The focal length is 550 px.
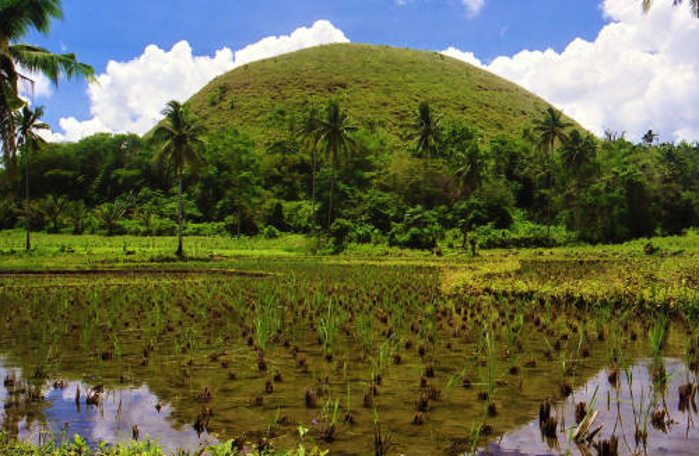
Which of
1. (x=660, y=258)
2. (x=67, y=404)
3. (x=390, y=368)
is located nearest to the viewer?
(x=67, y=404)

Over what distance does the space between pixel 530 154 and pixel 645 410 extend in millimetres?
64964

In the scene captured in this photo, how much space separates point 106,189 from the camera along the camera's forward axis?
73.3m

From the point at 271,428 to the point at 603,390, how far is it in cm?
397

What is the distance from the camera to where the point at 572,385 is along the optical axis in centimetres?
677

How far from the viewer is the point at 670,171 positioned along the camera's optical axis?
51489 mm

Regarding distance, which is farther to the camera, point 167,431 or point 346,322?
point 346,322

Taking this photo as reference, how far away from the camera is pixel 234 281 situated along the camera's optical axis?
63.8 feet

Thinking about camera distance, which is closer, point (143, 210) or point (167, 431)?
point (167, 431)

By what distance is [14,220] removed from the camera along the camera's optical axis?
58417 mm

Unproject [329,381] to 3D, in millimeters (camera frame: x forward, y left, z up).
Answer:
(7010, 262, -1976)

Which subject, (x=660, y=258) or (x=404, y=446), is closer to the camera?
(x=404, y=446)

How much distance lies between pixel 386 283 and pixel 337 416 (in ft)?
43.5

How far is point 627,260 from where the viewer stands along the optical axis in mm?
25449

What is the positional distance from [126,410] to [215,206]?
60983mm

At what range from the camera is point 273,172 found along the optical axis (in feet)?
226

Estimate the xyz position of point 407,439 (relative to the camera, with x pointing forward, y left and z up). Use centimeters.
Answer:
(500, -53, -195)

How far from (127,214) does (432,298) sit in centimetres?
5480

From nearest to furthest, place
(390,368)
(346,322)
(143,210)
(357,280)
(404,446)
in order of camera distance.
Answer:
(404,446)
(390,368)
(346,322)
(357,280)
(143,210)

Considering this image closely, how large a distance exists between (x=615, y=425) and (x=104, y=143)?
8499 centimetres

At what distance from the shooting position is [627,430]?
17.1 feet

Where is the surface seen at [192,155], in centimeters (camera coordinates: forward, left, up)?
(3618, 1040, 475)

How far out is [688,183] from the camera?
5164 cm
